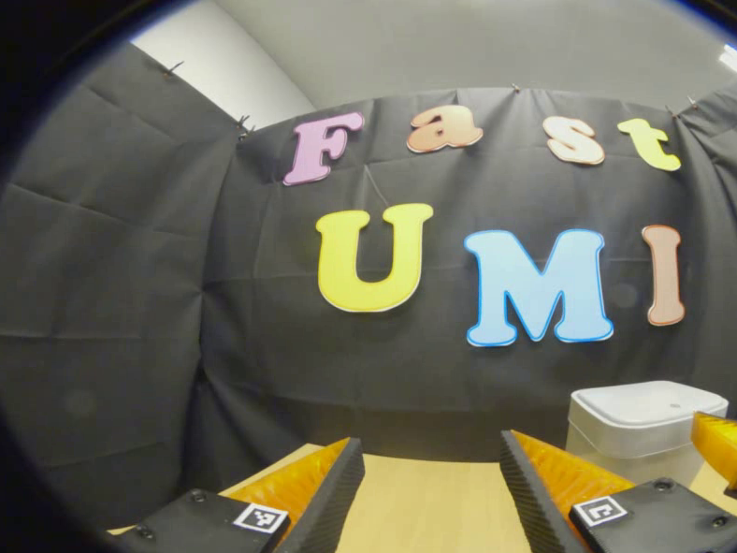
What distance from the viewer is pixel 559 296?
613 mm

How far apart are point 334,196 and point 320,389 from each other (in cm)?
63.4

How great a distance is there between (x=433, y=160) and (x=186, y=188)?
0.883 metres

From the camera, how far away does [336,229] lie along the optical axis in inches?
32.90

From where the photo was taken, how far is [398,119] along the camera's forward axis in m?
0.883

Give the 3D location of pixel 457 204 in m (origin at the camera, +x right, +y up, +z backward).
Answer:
(0.233, 0.227, -0.764)

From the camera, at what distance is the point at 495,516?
336mm

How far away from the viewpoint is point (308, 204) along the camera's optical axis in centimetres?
89.6

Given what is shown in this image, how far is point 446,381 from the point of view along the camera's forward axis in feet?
2.204

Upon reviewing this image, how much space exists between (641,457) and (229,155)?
5.014ft

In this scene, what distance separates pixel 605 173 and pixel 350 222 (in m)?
0.761

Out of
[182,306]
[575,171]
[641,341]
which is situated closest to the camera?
[641,341]

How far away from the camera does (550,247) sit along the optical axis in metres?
0.654

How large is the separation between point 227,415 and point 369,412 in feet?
1.708

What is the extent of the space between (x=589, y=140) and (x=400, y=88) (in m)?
1.384

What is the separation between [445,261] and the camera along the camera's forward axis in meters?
0.737

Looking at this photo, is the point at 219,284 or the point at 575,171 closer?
the point at 575,171

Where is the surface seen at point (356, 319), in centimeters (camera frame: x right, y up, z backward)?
(-3.2, -12.5, -77.0)

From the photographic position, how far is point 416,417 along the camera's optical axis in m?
0.675

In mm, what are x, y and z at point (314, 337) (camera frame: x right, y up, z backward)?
(-150, -183, -792)

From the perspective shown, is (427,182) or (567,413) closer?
(567,413)

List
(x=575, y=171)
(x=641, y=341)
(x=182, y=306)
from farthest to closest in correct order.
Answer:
(x=182, y=306) > (x=575, y=171) > (x=641, y=341)
